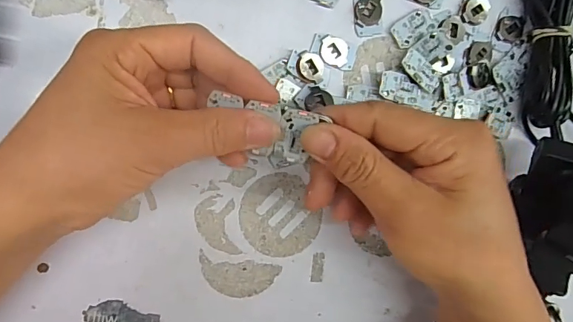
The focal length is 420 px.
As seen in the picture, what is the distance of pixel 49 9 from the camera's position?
0.776 feet

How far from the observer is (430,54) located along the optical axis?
0.907 ft

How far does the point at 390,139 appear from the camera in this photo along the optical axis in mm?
194

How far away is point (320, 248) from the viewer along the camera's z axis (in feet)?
0.923

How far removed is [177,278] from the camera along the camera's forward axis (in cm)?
26.3

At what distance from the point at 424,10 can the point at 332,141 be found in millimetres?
143

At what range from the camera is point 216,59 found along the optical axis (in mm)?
183

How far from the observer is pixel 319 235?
0.921 ft

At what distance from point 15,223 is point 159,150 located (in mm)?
65

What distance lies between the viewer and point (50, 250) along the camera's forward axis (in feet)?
0.810

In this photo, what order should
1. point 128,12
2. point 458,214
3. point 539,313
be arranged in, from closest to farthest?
point 458,214 < point 539,313 < point 128,12

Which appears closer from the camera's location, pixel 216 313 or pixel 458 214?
pixel 458 214

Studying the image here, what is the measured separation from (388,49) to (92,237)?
22.6 centimetres

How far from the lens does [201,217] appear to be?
26.4cm

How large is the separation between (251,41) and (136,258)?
6.09 inches

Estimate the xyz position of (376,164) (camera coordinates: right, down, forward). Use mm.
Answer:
(41, 1, 192)

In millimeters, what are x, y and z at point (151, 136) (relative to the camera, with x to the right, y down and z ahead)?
(-56, -10, 168)

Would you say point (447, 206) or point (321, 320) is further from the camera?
point (321, 320)

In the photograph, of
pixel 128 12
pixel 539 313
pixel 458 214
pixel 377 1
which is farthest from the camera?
pixel 377 1

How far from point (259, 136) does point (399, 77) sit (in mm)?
123

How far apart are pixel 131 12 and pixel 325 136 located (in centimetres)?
14.6

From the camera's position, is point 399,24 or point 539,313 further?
point 399,24

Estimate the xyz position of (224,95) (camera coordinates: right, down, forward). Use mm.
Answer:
(-29, -31, 193)
